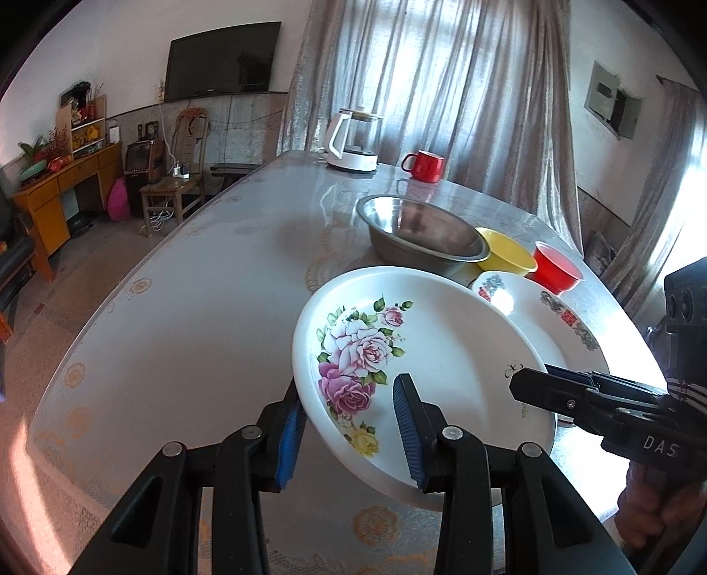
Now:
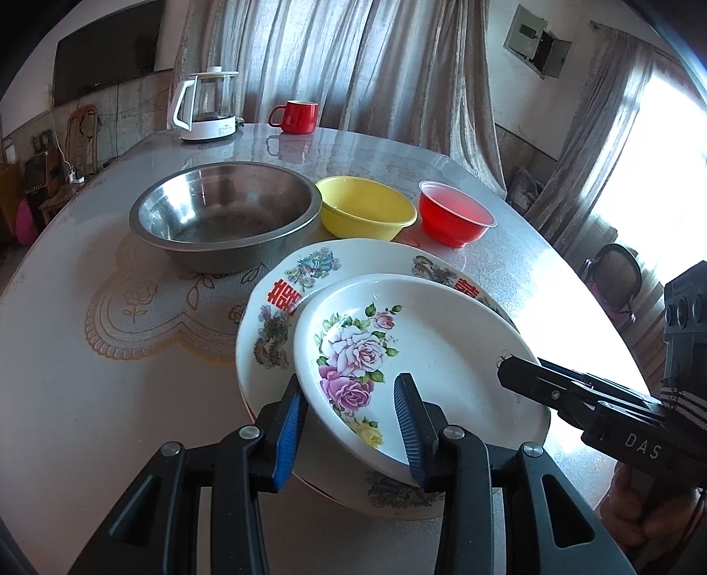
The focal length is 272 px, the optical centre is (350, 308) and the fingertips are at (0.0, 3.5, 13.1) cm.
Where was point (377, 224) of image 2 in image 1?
[517, 267]
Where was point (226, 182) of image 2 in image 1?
[419, 215]
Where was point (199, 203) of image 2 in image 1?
[395, 224]
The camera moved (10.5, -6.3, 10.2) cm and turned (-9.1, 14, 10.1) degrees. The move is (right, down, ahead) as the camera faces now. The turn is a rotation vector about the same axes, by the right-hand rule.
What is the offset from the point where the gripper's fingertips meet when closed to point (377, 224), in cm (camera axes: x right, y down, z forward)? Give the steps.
In image 1: (517, 267)
Lens distortion: too large to triangulate
Depth ≈ 24.3 cm
Right of the camera ≈ 2.4 cm
Down from the camera ≈ -7.7 cm
Offset = (right, down, depth) - fingertips = (2.4, -7.7, 24.3) - (0.0, 3.5, 13.1) = (2.4, -11.2, 11.2) cm
Between the fingers? no
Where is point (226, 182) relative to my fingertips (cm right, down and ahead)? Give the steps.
In image 1: (419, 215)
Lens distortion: too large to triangulate
Depth ≈ 24.1 cm
Right of the camera ≈ -13.0 cm
Down from the camera ≈ -13.2 cm
Offset = (right, down, depth) - fingertips = (-13.0, -13.2, 24.1) - (0.0, 3.5, 13.1) = (-13.0, -16.7, 11.0) cm
Between the fingers? no
